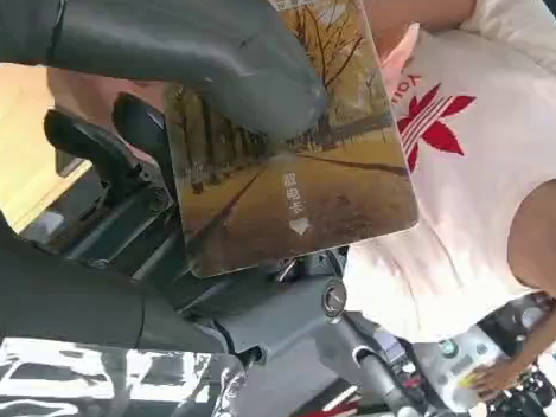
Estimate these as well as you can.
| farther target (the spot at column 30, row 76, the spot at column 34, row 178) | spot at column 34, row 178 |
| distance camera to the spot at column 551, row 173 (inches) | 23.5 |
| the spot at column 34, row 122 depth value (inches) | 23.1 |
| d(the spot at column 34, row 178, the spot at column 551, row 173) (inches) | 25.0 |
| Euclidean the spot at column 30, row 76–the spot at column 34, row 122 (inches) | 2.7 |
